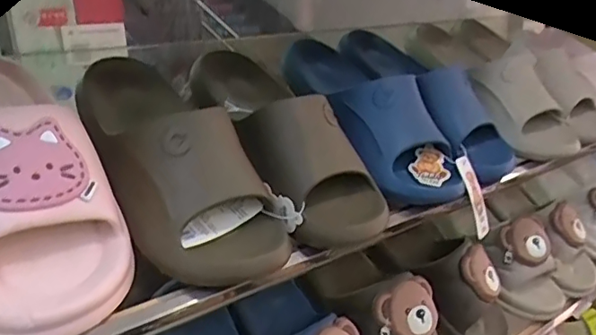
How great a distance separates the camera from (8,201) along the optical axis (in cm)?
32.8

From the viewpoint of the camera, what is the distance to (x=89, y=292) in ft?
1.169

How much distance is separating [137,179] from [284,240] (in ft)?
0.391

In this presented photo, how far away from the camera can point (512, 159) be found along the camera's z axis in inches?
25.02

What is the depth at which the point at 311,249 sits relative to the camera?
44.5cm

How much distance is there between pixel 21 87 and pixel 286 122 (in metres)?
0.222

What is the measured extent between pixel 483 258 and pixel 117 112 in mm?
502

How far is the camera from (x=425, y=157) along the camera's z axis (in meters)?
0.566

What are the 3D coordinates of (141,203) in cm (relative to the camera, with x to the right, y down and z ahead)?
(-11.6, 2.7, 40.9)

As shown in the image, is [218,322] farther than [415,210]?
Yes

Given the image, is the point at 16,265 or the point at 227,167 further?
the point at 227,167

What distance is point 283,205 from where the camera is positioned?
1.451 ft

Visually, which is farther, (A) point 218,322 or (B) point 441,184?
(A) point 218,322

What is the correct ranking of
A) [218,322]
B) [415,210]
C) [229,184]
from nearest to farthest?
[229,184] < [415,210] < [218,322]

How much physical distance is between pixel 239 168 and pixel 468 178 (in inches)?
9.69

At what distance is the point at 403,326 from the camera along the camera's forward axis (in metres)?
0.616

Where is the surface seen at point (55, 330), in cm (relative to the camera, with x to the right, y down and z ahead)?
(-14.7, 9.9, 33.5)

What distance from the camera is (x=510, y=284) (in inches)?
31.00

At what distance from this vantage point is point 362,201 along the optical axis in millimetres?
471

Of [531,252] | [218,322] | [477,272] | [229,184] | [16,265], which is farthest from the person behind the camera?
[531,252]

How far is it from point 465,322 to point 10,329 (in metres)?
0.556

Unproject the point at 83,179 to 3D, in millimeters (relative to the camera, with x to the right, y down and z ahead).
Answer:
(-139, 8, 360)

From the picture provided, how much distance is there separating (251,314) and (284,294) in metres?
0.052
